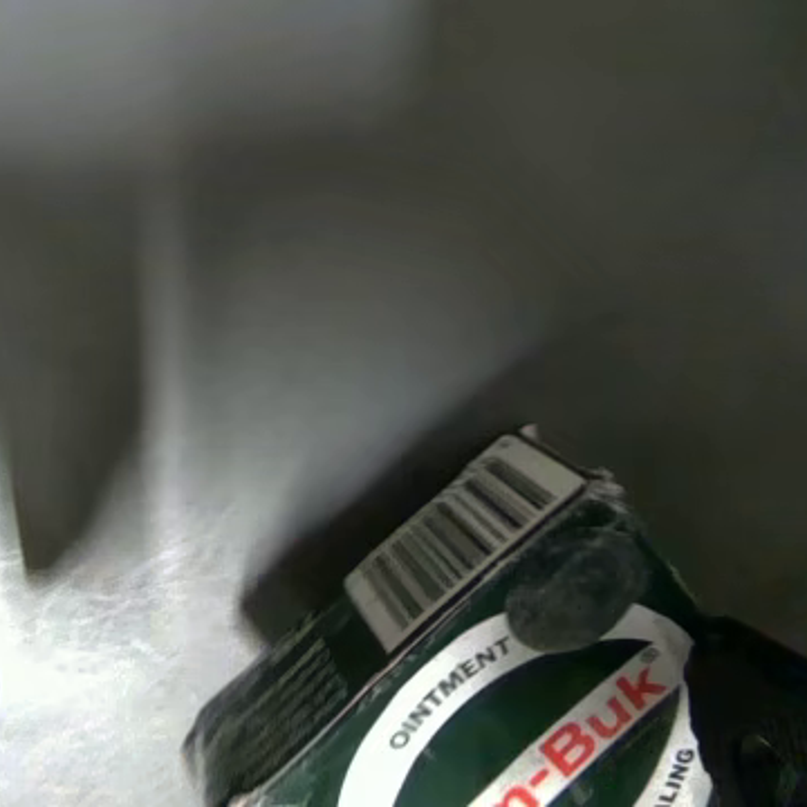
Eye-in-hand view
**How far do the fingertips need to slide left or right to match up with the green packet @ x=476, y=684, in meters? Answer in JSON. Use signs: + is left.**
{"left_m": -0.017}

